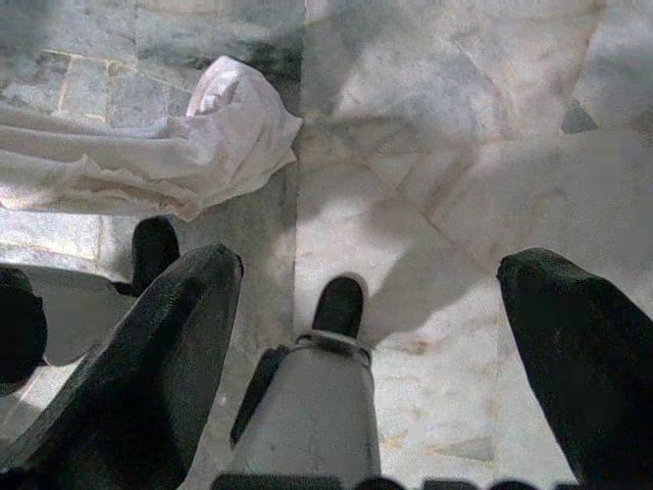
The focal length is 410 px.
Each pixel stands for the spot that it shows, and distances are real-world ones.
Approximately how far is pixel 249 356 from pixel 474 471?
0.398m

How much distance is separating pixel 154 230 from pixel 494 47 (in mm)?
593

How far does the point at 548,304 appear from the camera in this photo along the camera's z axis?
8.0 cm

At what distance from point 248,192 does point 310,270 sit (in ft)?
0.508

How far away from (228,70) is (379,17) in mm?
246

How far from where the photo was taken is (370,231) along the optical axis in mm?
639

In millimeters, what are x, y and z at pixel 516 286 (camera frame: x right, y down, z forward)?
(44, 11, 95)

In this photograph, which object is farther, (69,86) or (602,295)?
(69,86)

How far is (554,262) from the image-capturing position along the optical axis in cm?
9.1

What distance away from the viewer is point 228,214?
0.638 meters

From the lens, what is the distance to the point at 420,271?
25.16 inches

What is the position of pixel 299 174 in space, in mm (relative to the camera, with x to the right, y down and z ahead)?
(-43, -102, 636)

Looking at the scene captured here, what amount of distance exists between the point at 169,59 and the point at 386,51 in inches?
13.29

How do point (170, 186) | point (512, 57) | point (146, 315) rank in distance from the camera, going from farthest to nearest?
1. point (512, 57)
2. point (170, 186)
3. point (146, 315)

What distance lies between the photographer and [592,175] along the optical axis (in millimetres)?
630

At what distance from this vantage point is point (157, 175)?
0.489 m

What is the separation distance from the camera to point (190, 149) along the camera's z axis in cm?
55.7

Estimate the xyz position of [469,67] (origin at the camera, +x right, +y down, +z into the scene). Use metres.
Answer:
(0.220, -0.265, 0.630)

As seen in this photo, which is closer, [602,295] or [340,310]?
[602,295]

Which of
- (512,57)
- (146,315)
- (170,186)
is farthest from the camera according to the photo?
(512,57)

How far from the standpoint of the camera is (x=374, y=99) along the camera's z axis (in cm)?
63.4

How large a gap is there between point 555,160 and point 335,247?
1.201 ft

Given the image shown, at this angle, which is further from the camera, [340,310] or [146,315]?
[340,310]
